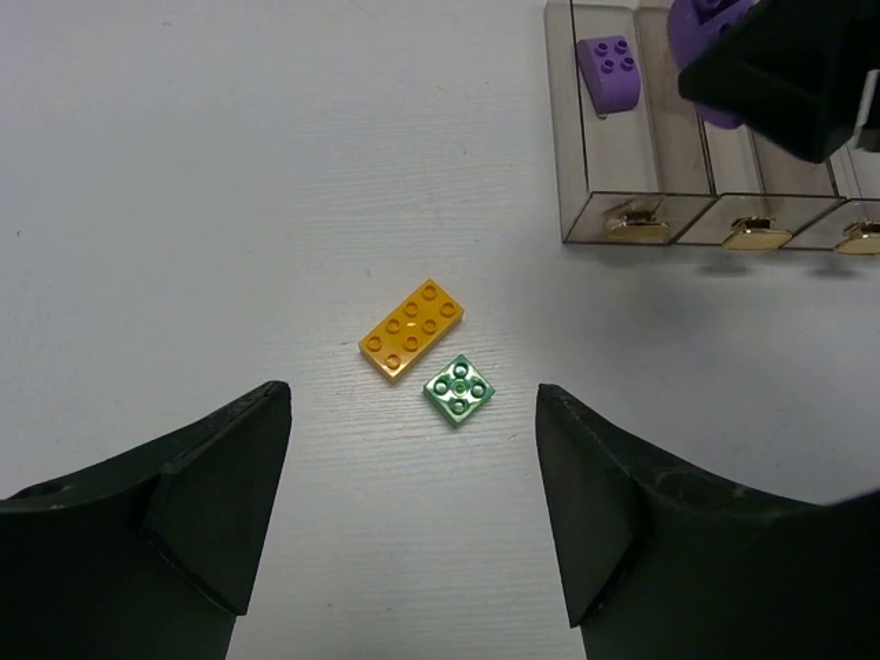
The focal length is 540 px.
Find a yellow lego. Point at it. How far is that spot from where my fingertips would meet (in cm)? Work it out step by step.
Where the fingertips would meet: at (410, 396), depth ≈ 14.9 cm
Yellow lego: at (426, 316), depth ≈ 34.1 cm
Ahead = object depth - fingertip depth = 34.1 - 14.9 = 19.2 cm
Right of the fingertips ≈ 0.4 cm
Down from the fingertips ≈ -2.8 cm
Total distance = sqrt(ahead^2 + right^2 + down^2) = sqrt(19.2^2 + 0.4^2 + (-2.8)^2) = 19.4 cm
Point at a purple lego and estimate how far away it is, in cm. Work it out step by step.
Pixel: (609, 69)
Edge pixels: (599, 39), (623, 110)
Apparent size = sqrt((623 - 599)^2 + (110 - 39)^2) = 75 px
Actual size ≈ 5.7 cm
Distance from the camera = focal length * actual size / apparent size = 540 * 5.7 / 75 = 41.0 cm
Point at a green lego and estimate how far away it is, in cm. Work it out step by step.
Pixel: (459, 388)
Edge pixels: (438, 409), (479, 372)
Apparent size = sqrt((479 - 438)^2 + (409 - 372)^2) = 55 px
Actual size ≈ 3.4 cm
Distance from the camera = focal length * actual size / apparent size = 540 * 3.4 / 55 = 33.4 cm
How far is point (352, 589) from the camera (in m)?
0.31
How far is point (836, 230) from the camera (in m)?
0.36
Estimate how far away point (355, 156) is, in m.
0.40
